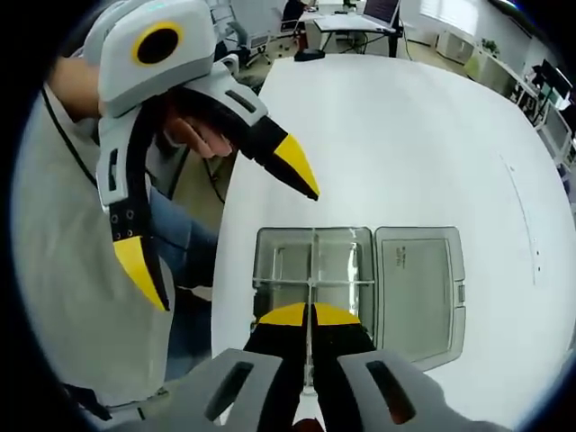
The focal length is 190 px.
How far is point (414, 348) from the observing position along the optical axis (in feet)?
0.475

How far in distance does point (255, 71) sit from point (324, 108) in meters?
2.678

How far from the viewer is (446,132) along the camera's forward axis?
0.273 meters

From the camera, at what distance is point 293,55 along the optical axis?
7.185 feet

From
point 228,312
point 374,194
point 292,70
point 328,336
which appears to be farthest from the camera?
point 292,70

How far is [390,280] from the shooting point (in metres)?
0.177

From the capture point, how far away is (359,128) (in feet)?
0.971

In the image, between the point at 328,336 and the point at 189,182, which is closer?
the point at 328,336

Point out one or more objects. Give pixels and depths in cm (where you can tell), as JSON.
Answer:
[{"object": "clear plastic box", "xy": [355, 288]}, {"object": "thin clear divider", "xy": [311, 261]}, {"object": "lid", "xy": [418, 288], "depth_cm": 17.3}, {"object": "white bench", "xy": [432, 144], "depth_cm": 26.5}]

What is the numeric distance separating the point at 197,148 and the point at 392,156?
0.268 m

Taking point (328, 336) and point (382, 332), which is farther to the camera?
point (382, 332)

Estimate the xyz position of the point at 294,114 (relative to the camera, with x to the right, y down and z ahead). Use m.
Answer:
(-0.015, -0.202, 0.332)

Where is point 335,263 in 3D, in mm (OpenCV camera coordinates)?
(39, 53, 216)

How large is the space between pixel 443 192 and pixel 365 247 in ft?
0.534

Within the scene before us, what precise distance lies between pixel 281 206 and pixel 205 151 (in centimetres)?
13.2

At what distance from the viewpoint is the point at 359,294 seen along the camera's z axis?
198 millimetres

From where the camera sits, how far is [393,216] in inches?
9.00

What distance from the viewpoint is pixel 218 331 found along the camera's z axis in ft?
0.656
